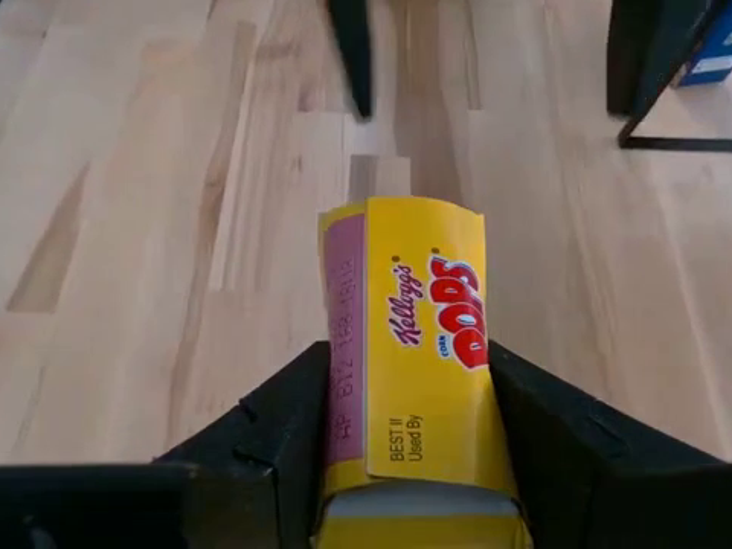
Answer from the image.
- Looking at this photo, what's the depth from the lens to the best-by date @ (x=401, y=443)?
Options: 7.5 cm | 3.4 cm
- 7.5 cm
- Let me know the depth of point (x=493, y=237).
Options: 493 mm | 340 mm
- 340 mm
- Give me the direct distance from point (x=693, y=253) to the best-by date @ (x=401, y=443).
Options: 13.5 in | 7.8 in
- 13.5 in
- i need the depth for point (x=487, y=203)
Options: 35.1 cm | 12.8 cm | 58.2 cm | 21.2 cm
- 35.1 cm
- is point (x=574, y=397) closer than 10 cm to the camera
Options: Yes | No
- Yes
